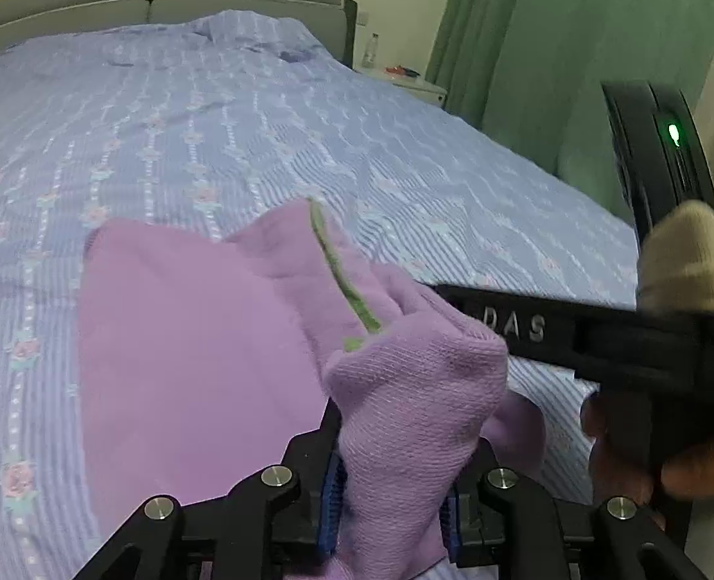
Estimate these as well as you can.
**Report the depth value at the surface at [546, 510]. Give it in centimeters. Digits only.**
6.1

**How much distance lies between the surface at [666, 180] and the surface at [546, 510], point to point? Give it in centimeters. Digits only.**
9.6

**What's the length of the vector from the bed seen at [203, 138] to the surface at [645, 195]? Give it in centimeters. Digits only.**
45.2

